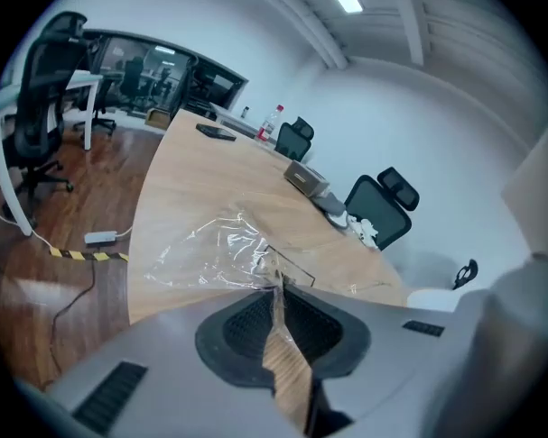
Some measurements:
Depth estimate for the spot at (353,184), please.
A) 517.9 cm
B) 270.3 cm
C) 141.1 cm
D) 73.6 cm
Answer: C
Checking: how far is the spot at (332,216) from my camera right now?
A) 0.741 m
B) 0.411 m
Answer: B
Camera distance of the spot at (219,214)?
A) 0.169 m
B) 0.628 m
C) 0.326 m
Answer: A
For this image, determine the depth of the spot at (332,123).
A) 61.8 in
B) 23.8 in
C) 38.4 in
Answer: A
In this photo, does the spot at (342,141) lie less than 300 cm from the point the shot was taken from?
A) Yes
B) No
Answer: A
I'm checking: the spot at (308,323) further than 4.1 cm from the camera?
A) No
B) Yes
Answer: B
